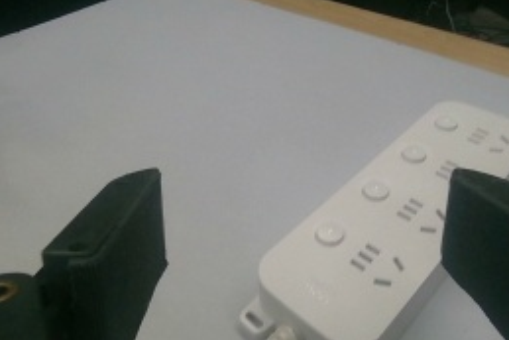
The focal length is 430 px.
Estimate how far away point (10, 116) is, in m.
0.389
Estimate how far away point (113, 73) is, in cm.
44.0
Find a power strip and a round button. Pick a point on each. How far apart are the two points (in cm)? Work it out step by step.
Power strip: pixel (350, 272), depth ≈ 20.3 cm
Round button: pixel (331, 232), depth ≈ 22.1 cm
Difference across the image ≈ 1.7 cm
Depth difference = 22.1 − 20.3 = 1.8 cm
Straight-line distance = √(difference across the image² + depth difference²) = √(1.7² + 1.8²) = 2.5 cm
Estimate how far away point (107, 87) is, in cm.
41.9
